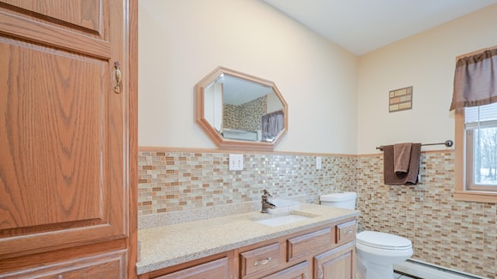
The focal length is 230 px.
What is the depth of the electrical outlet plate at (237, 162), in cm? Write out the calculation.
Opposite edges: (236, 154), (236, 170)
Actual span: about 12.5 cm
Apparent span = 170 - 154 = 16 px
Distance from the camera = focal length * actual span / apparent span = 230 * 12.5 / 16 = 179.7 cm
